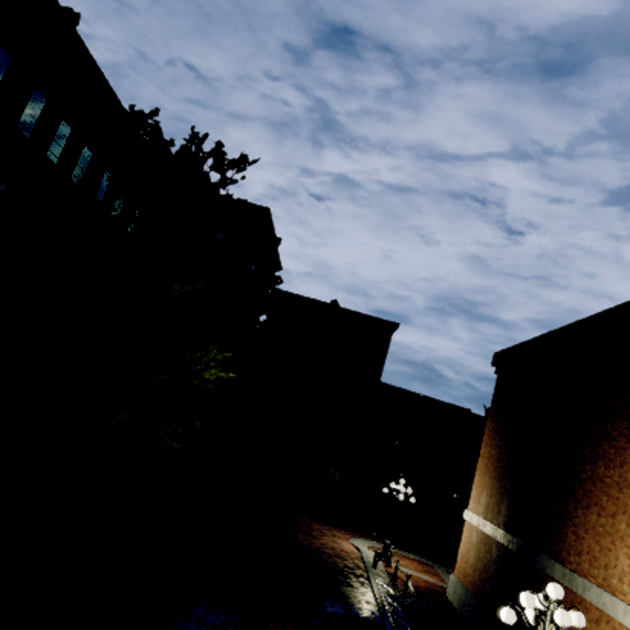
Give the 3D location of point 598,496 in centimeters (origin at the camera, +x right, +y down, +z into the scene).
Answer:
(677, 438, 1363)

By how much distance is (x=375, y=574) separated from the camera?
21.0 m

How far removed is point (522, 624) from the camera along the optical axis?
15.6 metres

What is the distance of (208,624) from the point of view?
1148 centimetres

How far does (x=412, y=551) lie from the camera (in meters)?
29.6

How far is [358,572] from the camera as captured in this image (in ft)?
68.3

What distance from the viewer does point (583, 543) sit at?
13721 mm

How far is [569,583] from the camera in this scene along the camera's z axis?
13.6 metres

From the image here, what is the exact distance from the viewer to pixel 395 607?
17.6 meters

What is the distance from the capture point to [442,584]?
77.2 ft
